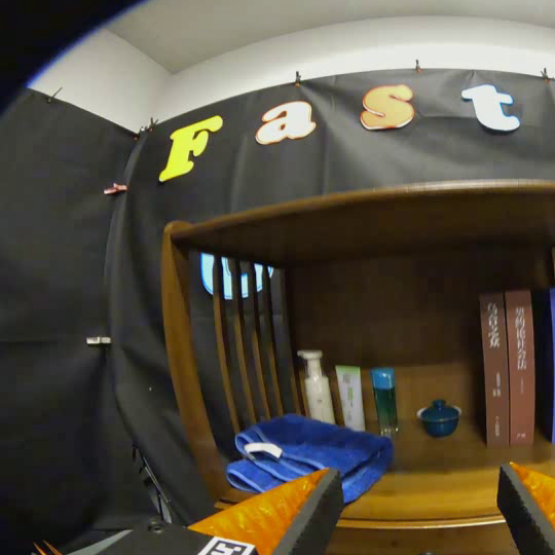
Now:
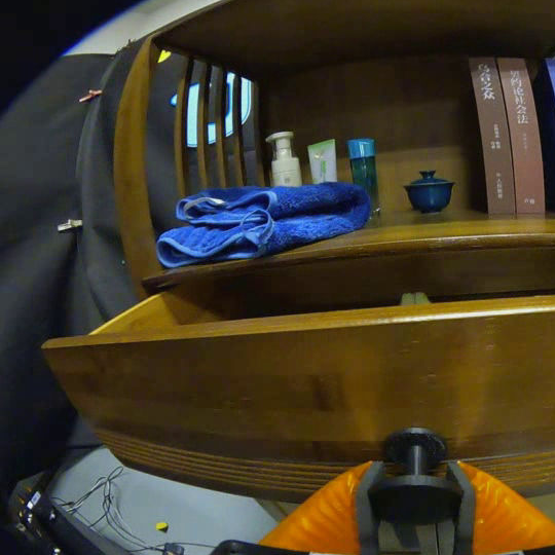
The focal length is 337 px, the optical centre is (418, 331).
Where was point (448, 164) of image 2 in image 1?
[457, 381]
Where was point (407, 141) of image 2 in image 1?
[422, 352]
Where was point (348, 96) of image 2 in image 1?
[370, 302]
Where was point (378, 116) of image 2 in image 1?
[396, 323]
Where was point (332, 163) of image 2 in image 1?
[358, 391]
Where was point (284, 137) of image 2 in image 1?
[314, 357]
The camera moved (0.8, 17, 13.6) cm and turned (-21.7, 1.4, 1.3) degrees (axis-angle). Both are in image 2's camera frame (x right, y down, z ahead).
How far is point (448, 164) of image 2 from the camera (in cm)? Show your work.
In image 1: (457, 381)
Lens distortion: too large to triangulate
Estimated depth ≈ 48.7 cm
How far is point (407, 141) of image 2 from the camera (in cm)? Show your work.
In image 1: (422, 352)
Lens distortion: too large to triangulate
Estimated depth ≈ 46.9 cm
